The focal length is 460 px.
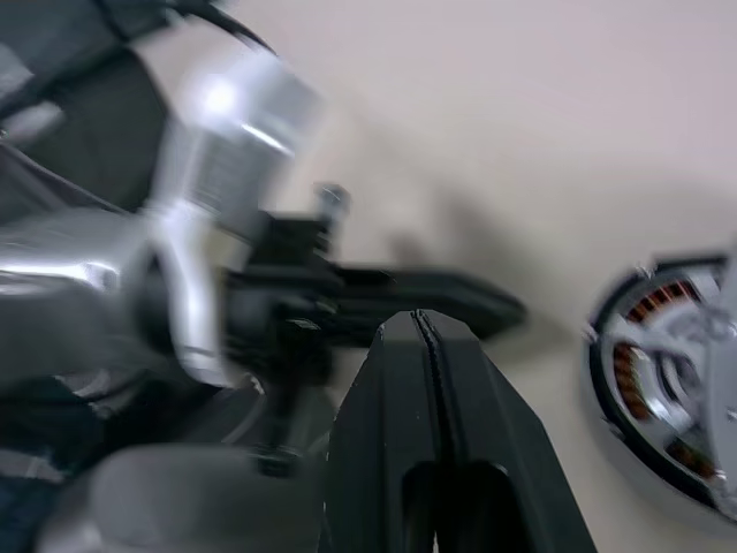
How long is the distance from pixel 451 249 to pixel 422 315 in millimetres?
145

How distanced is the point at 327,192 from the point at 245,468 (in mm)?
112

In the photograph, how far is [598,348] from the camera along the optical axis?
15.3 centimetres

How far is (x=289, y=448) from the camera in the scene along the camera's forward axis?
0.15 m

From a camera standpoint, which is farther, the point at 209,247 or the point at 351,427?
the point at 209,247

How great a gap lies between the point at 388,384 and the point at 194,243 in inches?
3.95

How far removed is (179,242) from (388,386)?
0.338ft

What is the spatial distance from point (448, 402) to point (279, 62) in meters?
0.12

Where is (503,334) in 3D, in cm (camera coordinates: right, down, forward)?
(5.0, 2.0, 16.1)

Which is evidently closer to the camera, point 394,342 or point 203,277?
point 394,342

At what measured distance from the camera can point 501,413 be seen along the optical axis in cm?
6.4

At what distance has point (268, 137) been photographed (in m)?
0.14

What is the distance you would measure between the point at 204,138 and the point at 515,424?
0.377ft

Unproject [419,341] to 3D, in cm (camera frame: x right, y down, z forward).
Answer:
(1.0, 1.1, 7.8)

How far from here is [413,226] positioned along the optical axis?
0.25m

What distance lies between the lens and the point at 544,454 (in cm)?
6.2

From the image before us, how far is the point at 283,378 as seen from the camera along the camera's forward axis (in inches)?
6.40

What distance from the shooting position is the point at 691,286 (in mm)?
148

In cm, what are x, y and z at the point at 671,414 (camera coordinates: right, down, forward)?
(9.2, 4.1, 13.3)

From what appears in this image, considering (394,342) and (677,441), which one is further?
(677,441)

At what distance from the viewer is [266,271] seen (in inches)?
6.08
